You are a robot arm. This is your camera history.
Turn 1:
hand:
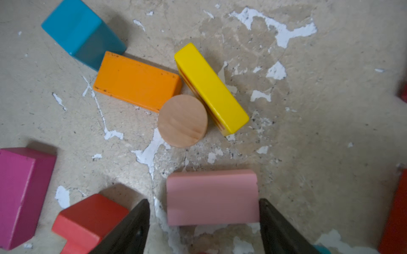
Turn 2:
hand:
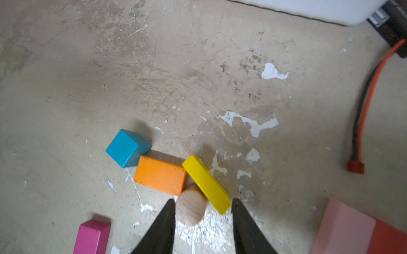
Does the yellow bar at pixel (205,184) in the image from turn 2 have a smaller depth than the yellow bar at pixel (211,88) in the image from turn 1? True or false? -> false
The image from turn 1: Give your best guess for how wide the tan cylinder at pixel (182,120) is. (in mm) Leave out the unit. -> 30
